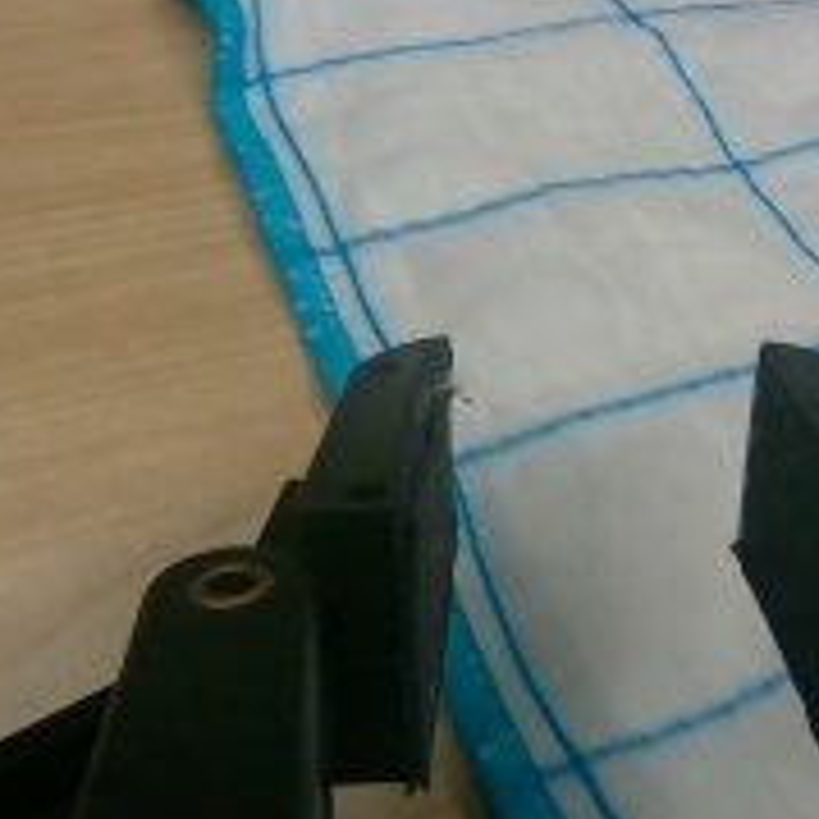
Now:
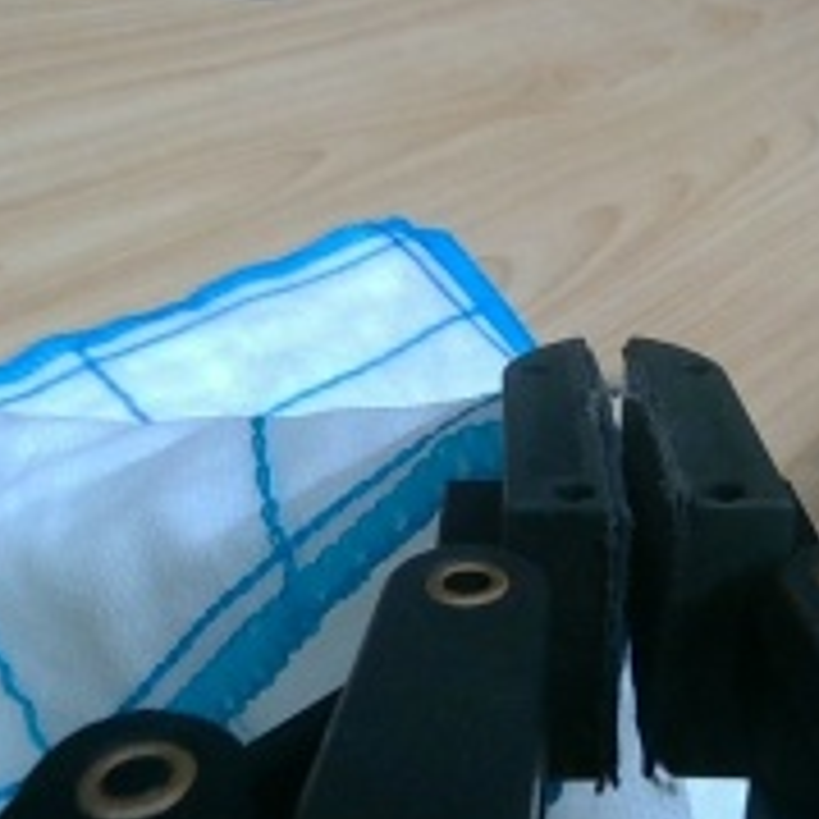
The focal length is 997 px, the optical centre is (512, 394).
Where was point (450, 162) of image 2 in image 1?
out of view
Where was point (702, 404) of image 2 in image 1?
on the gripper
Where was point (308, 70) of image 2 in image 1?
out of view
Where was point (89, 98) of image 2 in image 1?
out of view
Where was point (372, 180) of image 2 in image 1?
out of view
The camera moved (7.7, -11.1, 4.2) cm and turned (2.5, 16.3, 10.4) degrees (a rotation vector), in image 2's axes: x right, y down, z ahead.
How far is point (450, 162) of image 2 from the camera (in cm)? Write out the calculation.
In image 1: out of view, so can't triangulate
Depth ≈ 30.8 cm
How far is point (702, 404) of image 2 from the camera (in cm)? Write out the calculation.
In image 1: it moves with the camera, so can't triangulate
Depth ≈ 9.7 cm
